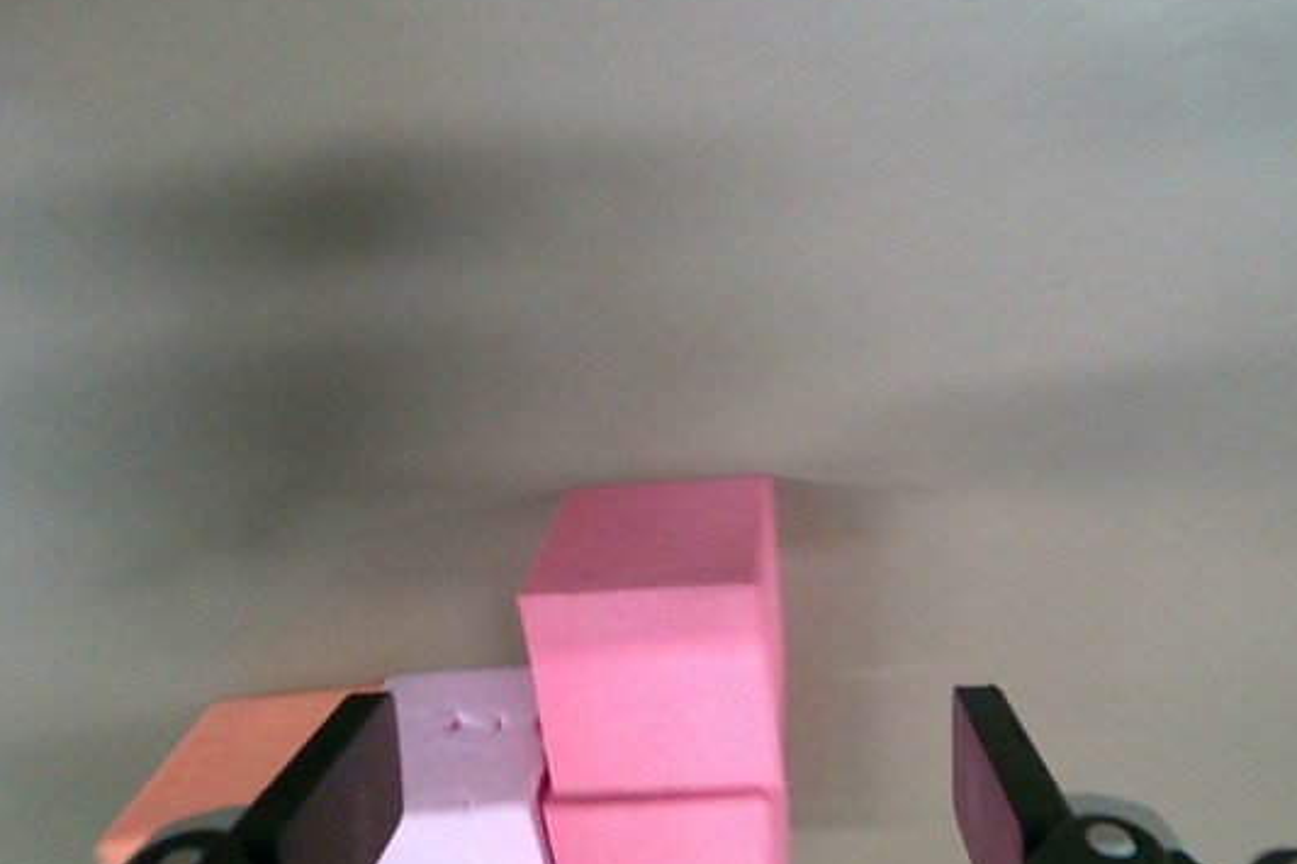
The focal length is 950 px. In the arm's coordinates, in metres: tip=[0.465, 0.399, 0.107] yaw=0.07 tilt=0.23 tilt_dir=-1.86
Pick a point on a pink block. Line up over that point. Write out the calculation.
Pink block: pixel (650, 614)
Spot straight below the gripper: (730, 436)
Gap right in the picture ≈ -0.014 m
Gap up in the picture ≈ -0.017 m
Picture right, in the arm's axes = (cos(yaw), sin(yaw)) = (cos(0.07), sin(0.07)) = (0.998, 0.070)
Picture up, in the arm's axes = (-sin(yaw), cos(yaw)) = (-0.070, 0.998)
Move = gap right × picture right + gap up × picture up = -0.014 × (0.998, 0.070) + (-0.017) × (-0.070, 0.998) = (-0.013, -0.018) m
Goal = tip + move = (0.465, 0.399) + (-0.013, -0.018) = (0.452, 0.381) m
Length of the move = √((-0.013)² + (-0.018)²) = 0.022 m
Already lined up (within 0.02 m)? 0.022 ≥ 0.02, so no
